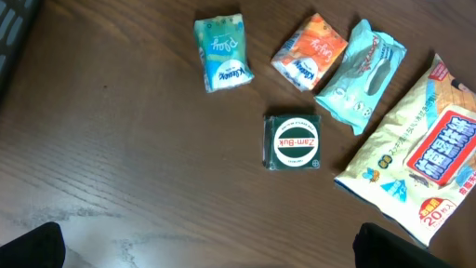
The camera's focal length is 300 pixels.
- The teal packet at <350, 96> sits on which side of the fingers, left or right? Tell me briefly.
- Right, as far as I can tell.
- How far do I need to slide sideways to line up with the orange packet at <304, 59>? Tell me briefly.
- It comes to 10.7cm right.
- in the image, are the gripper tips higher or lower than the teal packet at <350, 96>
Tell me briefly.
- In the image, the gripper tips appear lower than the teal packet at <350, 96>.
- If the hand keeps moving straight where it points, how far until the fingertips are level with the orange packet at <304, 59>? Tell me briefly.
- Estimated 26.4cm.
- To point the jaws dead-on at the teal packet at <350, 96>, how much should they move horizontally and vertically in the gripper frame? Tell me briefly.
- Go 16.2cm right and 3.9cm down.
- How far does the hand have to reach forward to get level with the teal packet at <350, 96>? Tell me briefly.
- Approximately 25.6cm.
